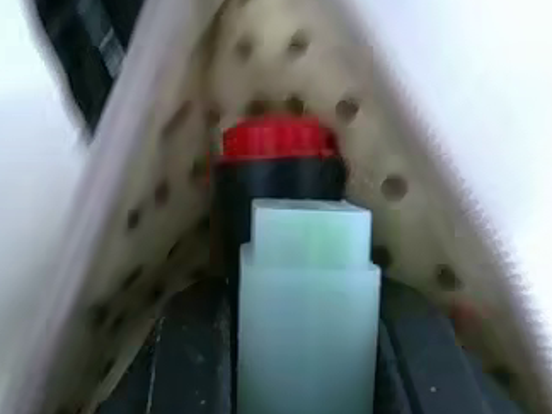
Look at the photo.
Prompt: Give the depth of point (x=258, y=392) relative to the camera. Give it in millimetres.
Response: Around 74 mm

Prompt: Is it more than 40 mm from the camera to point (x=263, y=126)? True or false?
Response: True

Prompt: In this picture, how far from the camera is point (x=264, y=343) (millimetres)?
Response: Around 74 mm

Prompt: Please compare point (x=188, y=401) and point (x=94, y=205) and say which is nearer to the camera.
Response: Point (x=188, y=401)

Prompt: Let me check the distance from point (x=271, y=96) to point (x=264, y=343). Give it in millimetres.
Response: Around 41 mm

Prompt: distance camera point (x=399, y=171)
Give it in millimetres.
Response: Around 98 mm

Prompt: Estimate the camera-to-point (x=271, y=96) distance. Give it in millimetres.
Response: Around 101 mm

